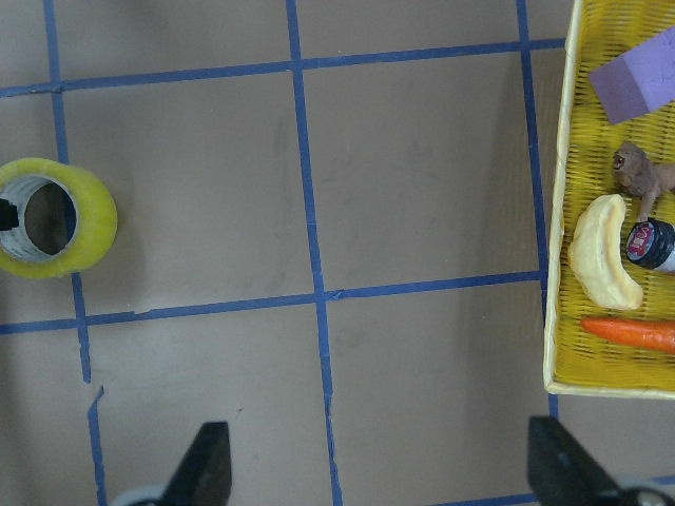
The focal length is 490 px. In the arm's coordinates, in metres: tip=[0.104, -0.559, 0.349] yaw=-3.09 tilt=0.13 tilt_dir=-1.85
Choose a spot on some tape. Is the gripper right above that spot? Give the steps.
Tape: at (24, 176)
Going straight down, the gripper lands at: (340, 318)
Gap right in the image ≈ -0.287 m
Gap up in the image ≈ 0.143 m
Image right, in the arm's axes = (cos(yaw), sin(yaw)) = (cos(-3.09), sin(-3.09)) = (-0.999, -0.052)
Image up, in the arm's axes = (-sin(yaw), cos(yaw)) = (0.052, -0.999)
Move = gap right × image right + gap up × image up = -0.287 × (-0.999, -0.052) + 0.143 × (0.052, -0.999) = (0.294, -0.128) m
New position = tip + move = (0.104, -0.559) + (0.294, -0.128) = (0.398, -0.687) m
Length of the move = √(0.294² + (-0.128)²) = 0.321 m
Lined up (within 0.02 m)? 0.321 ≥ 0.02, so no
